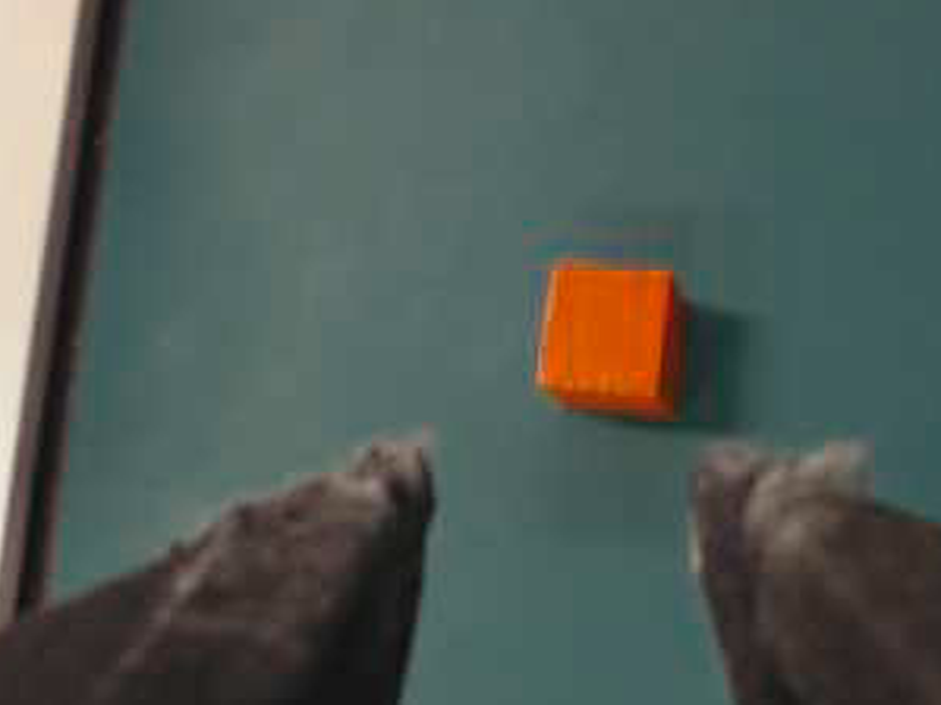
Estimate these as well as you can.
Check whether the width of the block at [605, 335] is under 2 inches.
yes

How far away does the block at [605, 335] sit from the point where this was shot? [inches]
16 inches

